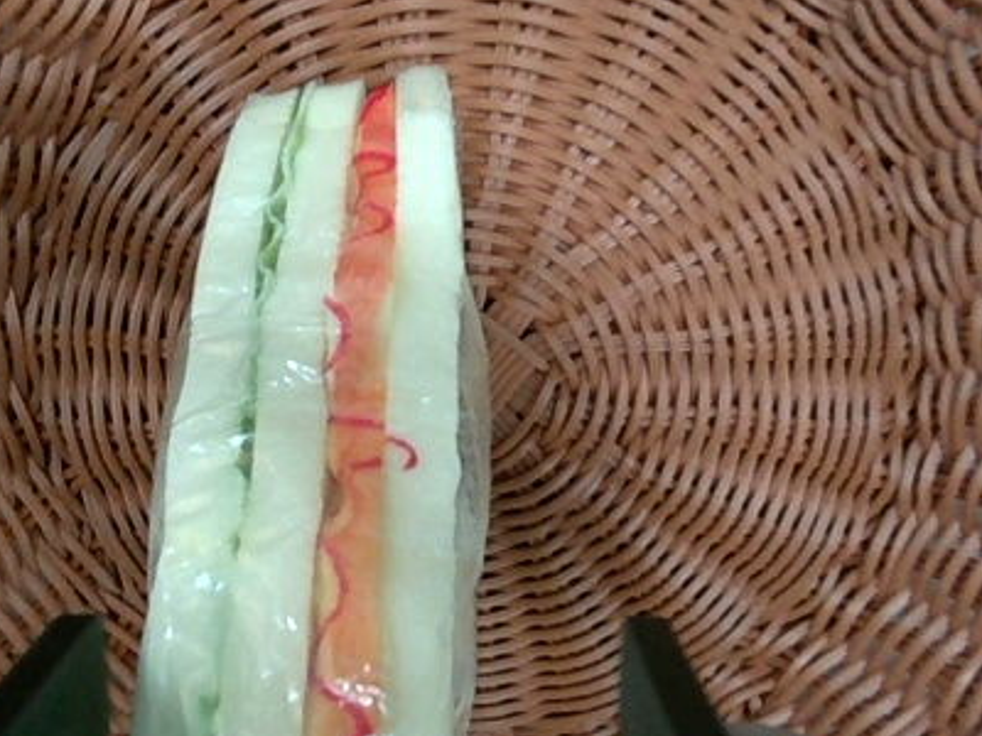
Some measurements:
What translation, sideways and vertical only, points the jaws at the sandwich @ (x=325, y=491)?
a) left by 0.006 m / up by 0.030 m
b) left by 0.006 m / down by 0.030 m
Answer:
a) left by 0.006 m / up by 0.030 m
Tell me how far into the scene the sandwich @ (x=325, y=491) sits, measured from the camera.
a) 0.150 m
b) 0.058 m
c) 0.240 m
d) 0.093 m
Answer:
a) 0.150 m
